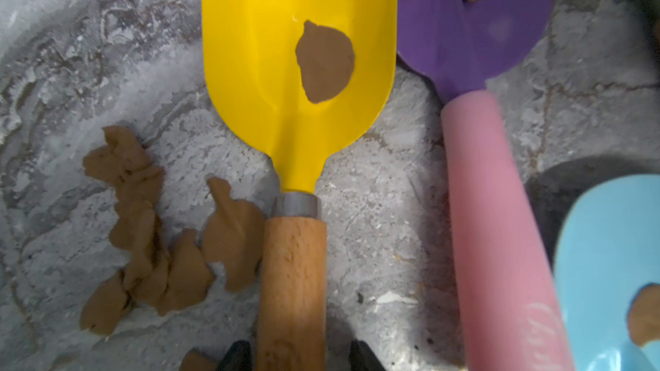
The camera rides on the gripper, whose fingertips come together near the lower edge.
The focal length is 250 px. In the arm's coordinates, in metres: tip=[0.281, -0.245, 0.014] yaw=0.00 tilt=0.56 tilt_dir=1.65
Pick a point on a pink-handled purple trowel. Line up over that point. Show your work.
Pink-handled purple trowel: pixel (496, 235)
Spot straight below the gripper: (303, 358)
Gap right in the picture ≈ 0.059 m
Gap up in the picture ≈ 0.042 m
Picture right, in the arm's axes = (cos(yaw), sin(yaw)) = (cos(0.00), sin(0.00)) = (1.000, 0.000)
Picture up, in the arm's axes = (-sin(yaw), cos(yaw)) = (0.000, 1.000)
Move = gap right * picture right + gap up * picture up = 0.059 * (1.000, 0.000) + 0.042 * (0.000, 1.000) = (0.059, 0.042) m
Target = tip + move = (0.281, -0.245) + (0.059, 0.042) = (0.340, -0.203) m
Length of the move = sqrt(0.059^2 + 0.042^2) = 0.072 m
Lined up to begin with (within 0.02 m)? 0.072 >= 0.02, so no
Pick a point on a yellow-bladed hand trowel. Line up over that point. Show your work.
Yellow-bladed hand trowel: pixel (295, 102)
Spot straight below the gripper: (303, 358)
Gap right in the picture ≈ -0.002 m
Gap up in the picture ≈ 0.093 m
Picture right, in the arm's axes = (cos(yaw), sin(yaw)) = (cos(0.00), sin(0.00)) = (1.000, 0.000)
Picture up, in the arm's axes = (-sin(yaw), cos(yaw)) = (0.000, 1.000)
Move = gap right * picture right + gap up * picture up = -0.002 * (1.000, 0.000) + 0.093 * (0.000, 1.000) = (-0.002, 0.093) m
Target = tip + move = (0.281, -0.245) + (-0.002, 0.093) = (0.279, -0.152) m
Length of the move = sqrt((-0.002)^2 + 0.093^2) = 0.093 m
Lined up to begin with (within 0.02 m)? 0.093 >= 0.02, so no
